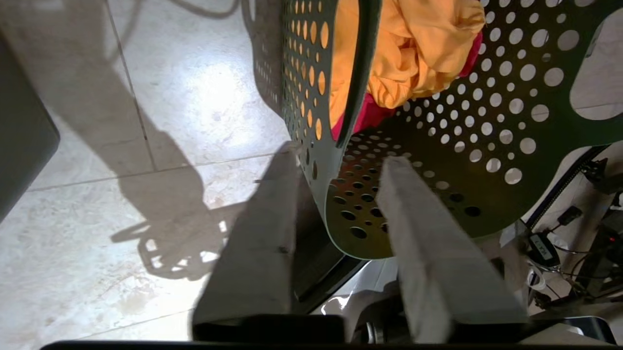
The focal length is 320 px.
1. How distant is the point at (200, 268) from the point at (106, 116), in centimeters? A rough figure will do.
Roughly 34 cm in a straight line.
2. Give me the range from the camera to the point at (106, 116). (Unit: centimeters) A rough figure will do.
It's about 51 cm away.
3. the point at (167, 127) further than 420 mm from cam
yes
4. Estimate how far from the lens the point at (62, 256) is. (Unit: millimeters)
Looks like 556 mm.
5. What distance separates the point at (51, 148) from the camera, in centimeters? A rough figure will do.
The point at (51, 148) sits about 47 cm away.
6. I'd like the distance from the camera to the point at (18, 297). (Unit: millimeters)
547 mm.
